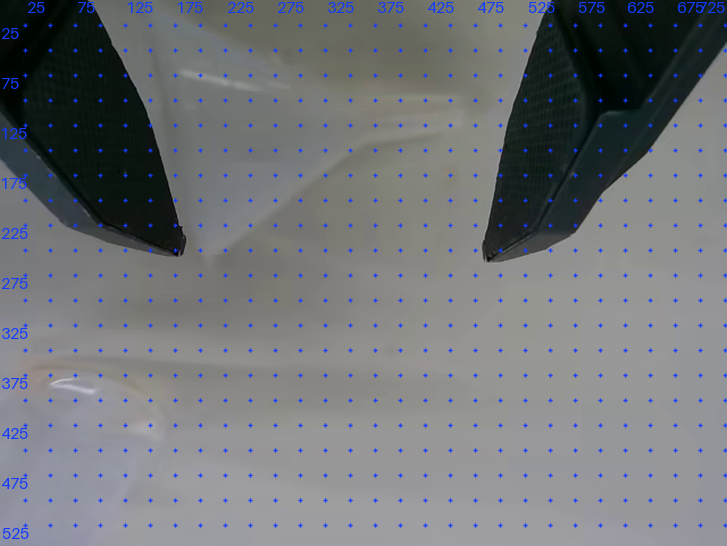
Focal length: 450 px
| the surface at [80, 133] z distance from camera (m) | 0.067 |
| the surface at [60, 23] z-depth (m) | 0.062 |
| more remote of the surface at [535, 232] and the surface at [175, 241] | surface at [175, 241] |
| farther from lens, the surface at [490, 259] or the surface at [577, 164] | surface at [490, 259] |
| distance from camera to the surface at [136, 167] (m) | 0.081 |
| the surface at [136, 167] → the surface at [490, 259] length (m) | 0.072 |
